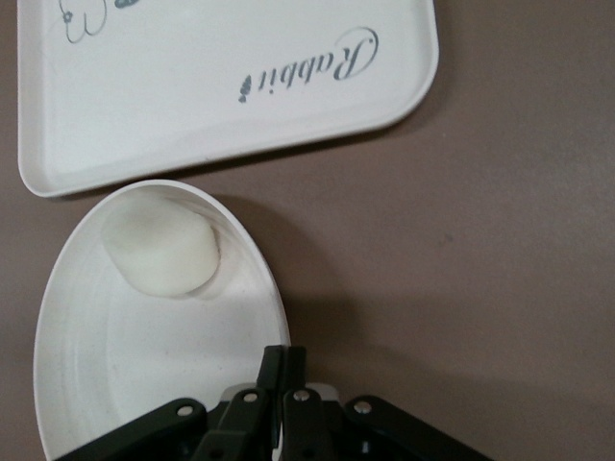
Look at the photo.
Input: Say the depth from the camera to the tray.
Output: approximately 22.8 cm
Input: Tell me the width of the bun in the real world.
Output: approximately 5.2 cm
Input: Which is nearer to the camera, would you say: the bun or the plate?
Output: the bun
